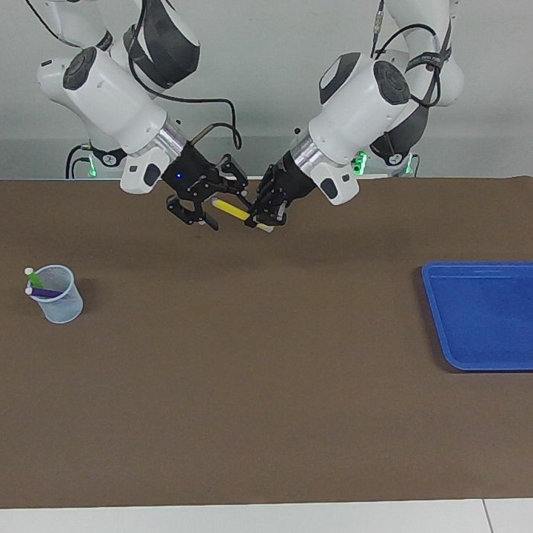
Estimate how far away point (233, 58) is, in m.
1.62
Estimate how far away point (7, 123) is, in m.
1.81
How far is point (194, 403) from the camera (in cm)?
88.4
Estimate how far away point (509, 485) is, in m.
0.81
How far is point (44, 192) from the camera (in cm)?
120.6
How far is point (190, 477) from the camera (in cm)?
80.8
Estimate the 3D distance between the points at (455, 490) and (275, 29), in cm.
144.4
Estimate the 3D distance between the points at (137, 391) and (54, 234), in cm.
47.5
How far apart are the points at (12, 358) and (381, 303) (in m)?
0.79
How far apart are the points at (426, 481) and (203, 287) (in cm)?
58.6
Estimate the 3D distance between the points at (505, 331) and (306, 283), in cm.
44.4
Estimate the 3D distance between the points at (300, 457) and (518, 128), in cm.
178.4
